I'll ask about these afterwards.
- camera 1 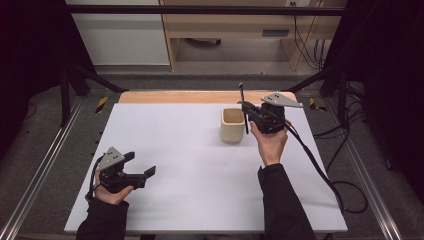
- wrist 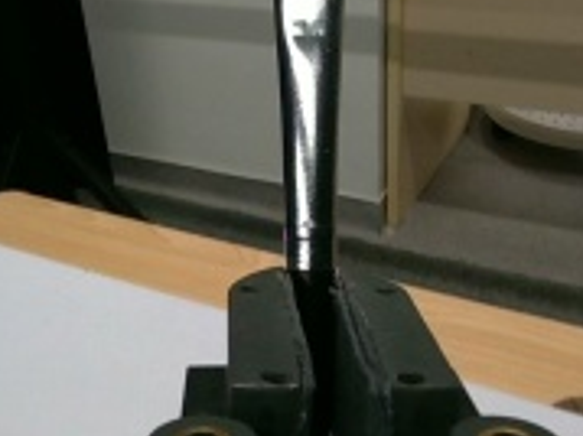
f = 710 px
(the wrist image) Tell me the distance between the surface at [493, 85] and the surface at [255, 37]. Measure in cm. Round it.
50 cm
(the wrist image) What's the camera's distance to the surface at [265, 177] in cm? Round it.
174 cm
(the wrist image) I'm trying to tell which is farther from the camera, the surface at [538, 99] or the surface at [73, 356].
the surface at [538, 99]
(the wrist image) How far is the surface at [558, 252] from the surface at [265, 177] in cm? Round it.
69 cm
